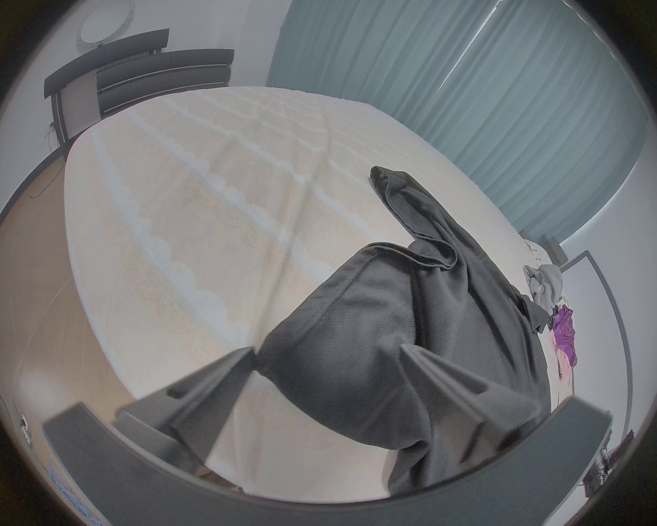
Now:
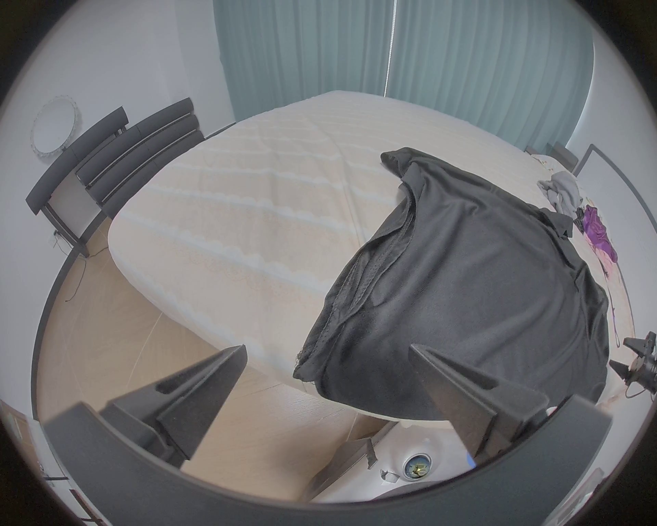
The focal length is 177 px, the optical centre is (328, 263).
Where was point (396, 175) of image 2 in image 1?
[379, 197]
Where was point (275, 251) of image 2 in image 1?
[170, 225]
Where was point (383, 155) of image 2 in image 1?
[374, 169]
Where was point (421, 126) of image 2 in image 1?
[431, 167]
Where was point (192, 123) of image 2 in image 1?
[223, 75]
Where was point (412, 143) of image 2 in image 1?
[414, 173]
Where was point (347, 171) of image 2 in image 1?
[322, 167]
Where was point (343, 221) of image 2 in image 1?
[276, 220]
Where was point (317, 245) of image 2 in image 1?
[222, 238]
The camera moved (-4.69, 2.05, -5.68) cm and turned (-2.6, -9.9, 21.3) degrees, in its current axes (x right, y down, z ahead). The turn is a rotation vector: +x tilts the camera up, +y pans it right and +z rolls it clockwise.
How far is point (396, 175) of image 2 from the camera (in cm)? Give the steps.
In image 1: (379, 197)
Lens distortion: too large to triangulate
Estimated depth ≈ 26.2 cm
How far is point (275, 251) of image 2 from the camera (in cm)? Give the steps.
In image 1: (170, 225)
Lens distortion: too large to triangulate
Estimated depth ≈ 17.9 cm
